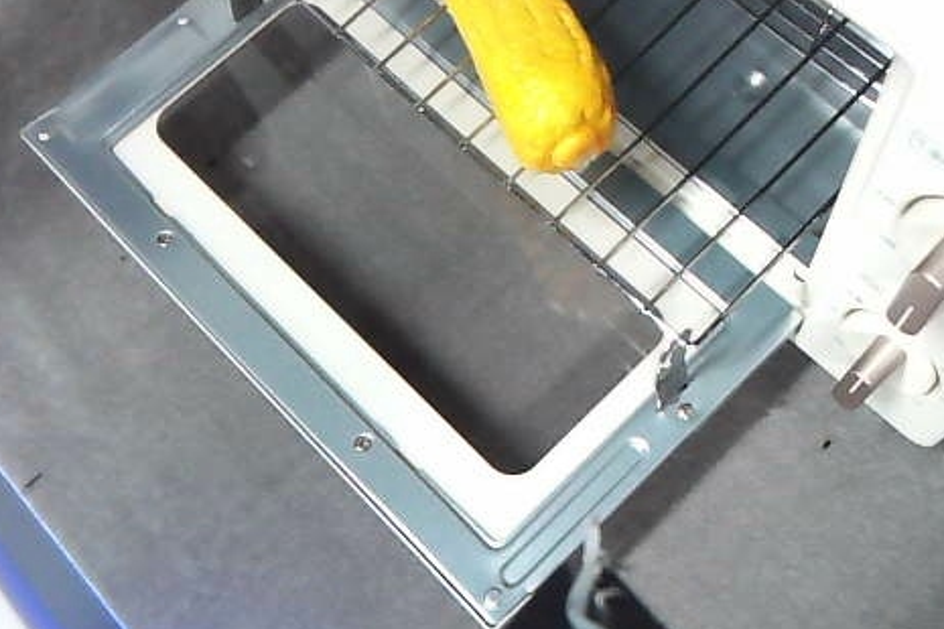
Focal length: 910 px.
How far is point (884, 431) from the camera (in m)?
0.368
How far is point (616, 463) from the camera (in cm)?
33.4
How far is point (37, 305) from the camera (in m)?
0.403
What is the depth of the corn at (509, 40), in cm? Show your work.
True size ≈ 3.6 cm
Edge pixels: (474, 57), (572, 13)
Size in the image = √((572 − 474)² + (57 − 13)²) = 107 px
Distance from the camera = focal length × true size ÷ size in the image = 910 × 3.6 ÷ 107 = 30.6 cm
